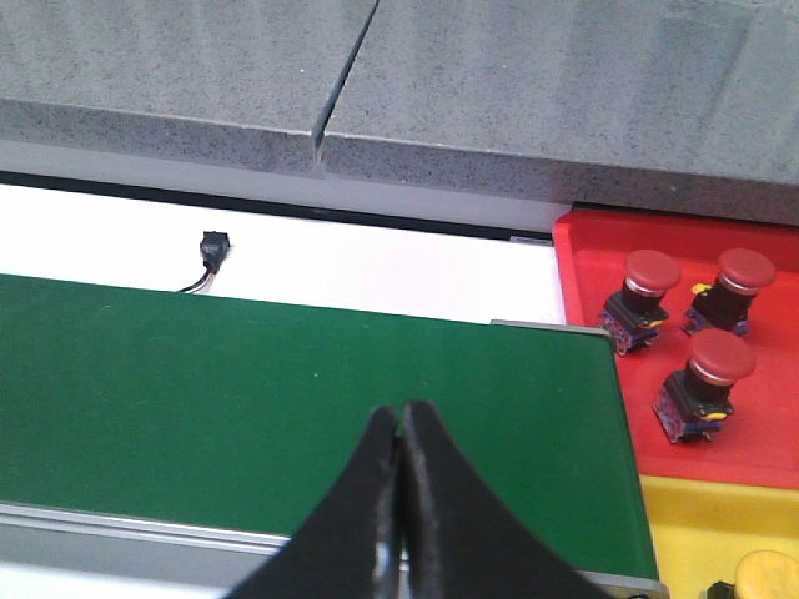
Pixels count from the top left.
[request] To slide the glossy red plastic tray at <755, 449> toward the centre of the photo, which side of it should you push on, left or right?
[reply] right
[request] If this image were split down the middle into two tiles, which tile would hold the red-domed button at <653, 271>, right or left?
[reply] right
